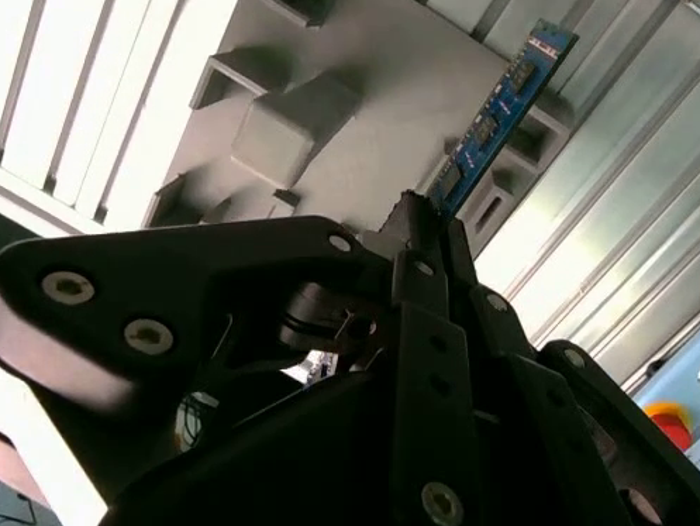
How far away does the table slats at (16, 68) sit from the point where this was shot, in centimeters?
37.9 cm
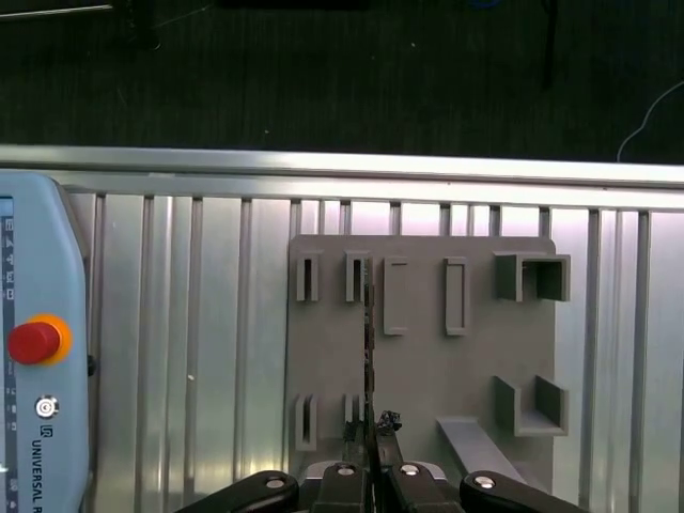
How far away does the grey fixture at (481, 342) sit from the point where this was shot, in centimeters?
32.9 cm
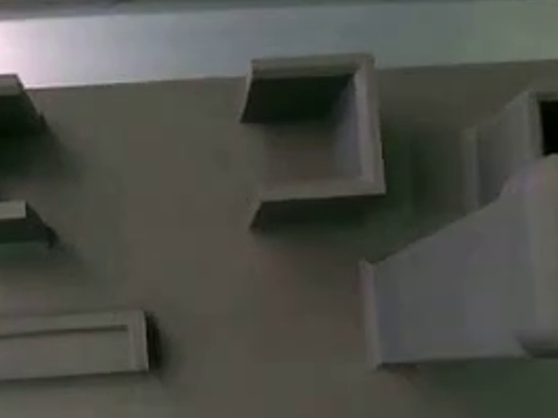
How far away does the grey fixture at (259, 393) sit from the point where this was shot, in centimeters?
25.0 cm
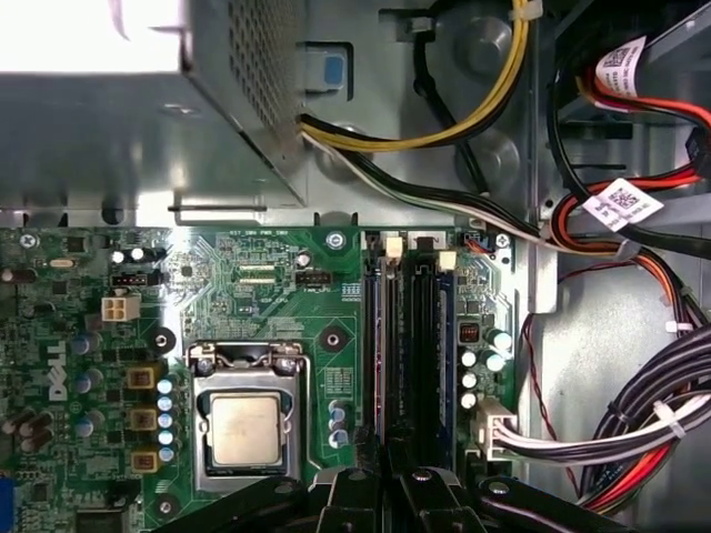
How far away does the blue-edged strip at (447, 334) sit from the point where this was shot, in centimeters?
17.5 cm
